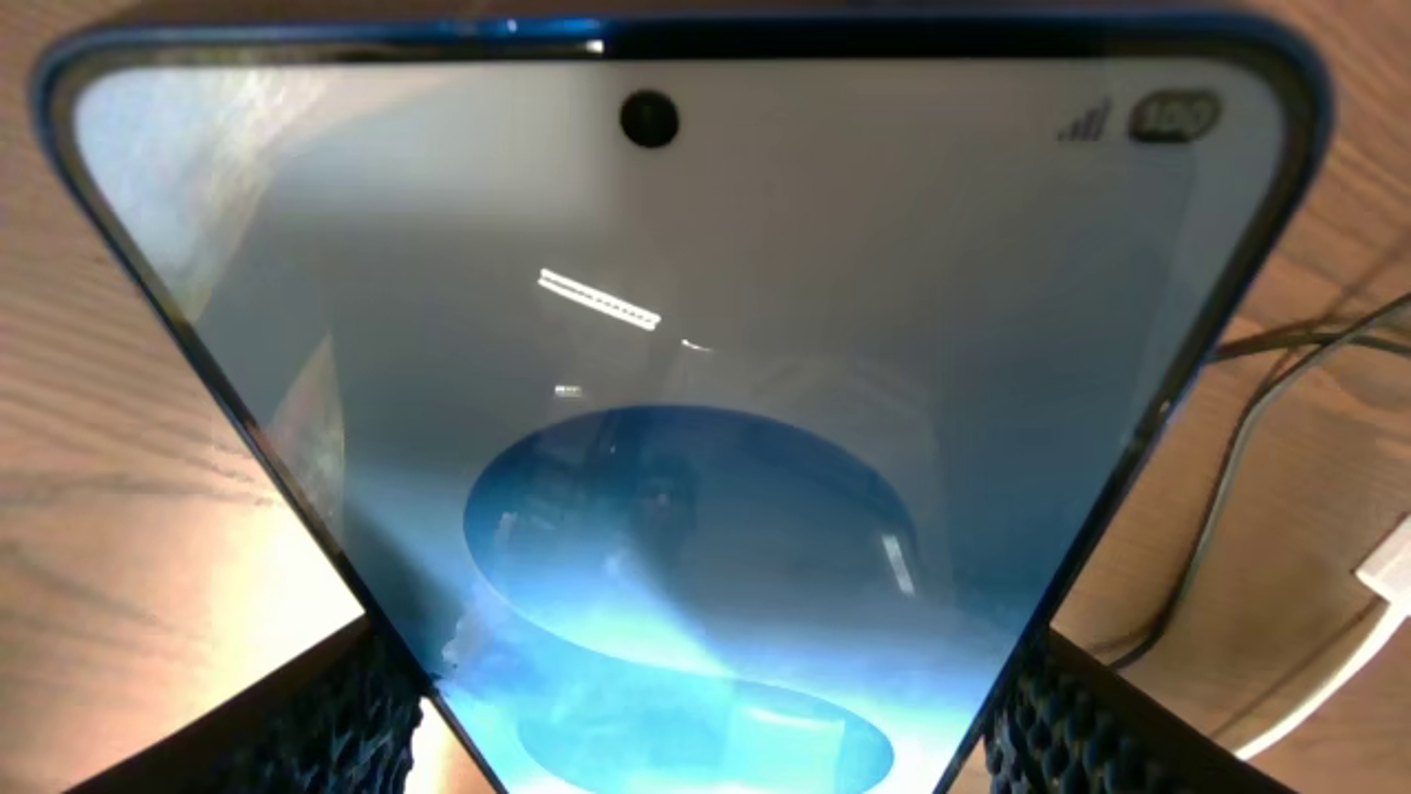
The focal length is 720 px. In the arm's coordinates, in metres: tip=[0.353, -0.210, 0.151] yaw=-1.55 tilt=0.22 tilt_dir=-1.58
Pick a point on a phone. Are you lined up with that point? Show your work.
Phone: at (697, 316)
Spot straight below the gripper: (703, 651)
Offset right in the picture ≈ -0.004 m
Offset up in the picture ≈ 0.053 m
Picture right, in the arm's axes = (cos(yaw), sin(yaw)) = (cos(-1.55), sin(-1.55)) = (0.021, -1.000)
Picture up, in the arm's axes = (-sin(yaw), cos(yaw)) = (1.000, 0.021)
Move = offset right × picture right + offset up × picture up = -0.004 × (0.021, -1.000) + 0.053 × (1.000, 0.021) = (0.053, 0.005) m
New position = tip + move = (0.353, -0.210) + (0.053, 0.005) = (0.406, -0.205) m
Length of the move = √(0.053² + 0.005²) = 0.053 m
Lined up (within 0.02 m)? 0.053 ≥ 0.02, so no
